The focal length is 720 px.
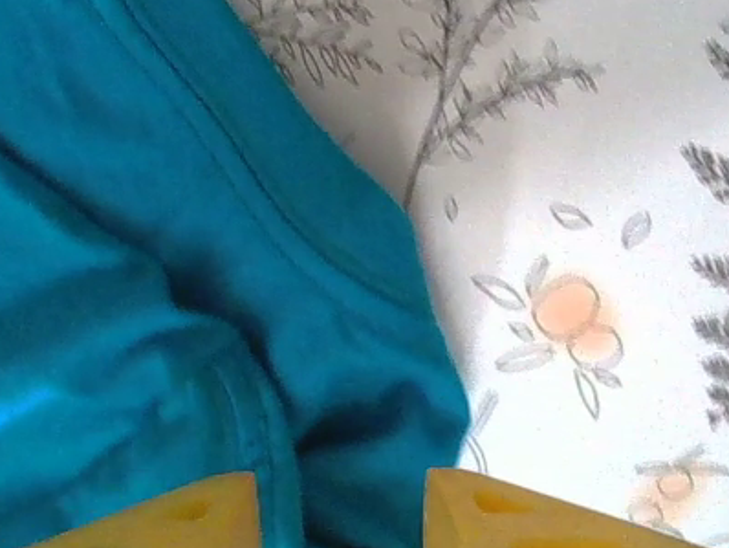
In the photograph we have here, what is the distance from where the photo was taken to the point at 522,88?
129mm

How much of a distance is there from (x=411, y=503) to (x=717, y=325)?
67 millimetres

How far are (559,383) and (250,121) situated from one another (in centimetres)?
7.9

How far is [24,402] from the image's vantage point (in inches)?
5.53

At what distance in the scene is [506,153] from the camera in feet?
0.43

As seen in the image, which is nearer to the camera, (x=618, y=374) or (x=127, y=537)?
(x=127, y=537)

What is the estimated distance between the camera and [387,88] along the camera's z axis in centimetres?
13.1

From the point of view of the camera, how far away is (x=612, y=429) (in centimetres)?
14.6

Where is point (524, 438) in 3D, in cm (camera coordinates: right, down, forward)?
(3.2, 3.3, 14.8)

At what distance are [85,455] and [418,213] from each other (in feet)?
0.27

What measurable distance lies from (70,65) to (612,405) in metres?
0.12

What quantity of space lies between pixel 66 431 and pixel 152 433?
0.02 meters

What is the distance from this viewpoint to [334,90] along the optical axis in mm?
131

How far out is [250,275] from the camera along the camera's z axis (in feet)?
0.45

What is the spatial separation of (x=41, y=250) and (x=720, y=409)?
137 millimetres

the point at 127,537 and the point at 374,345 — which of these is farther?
the point at 374,345

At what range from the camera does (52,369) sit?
0.454 feet

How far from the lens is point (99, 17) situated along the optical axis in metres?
0.13

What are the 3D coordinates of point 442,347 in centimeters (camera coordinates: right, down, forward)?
(1.5, 1.4, 13.9)

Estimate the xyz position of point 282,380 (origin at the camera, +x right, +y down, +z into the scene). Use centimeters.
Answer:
(-1.6, 2.0, 13.8)

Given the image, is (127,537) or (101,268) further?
(101,268)
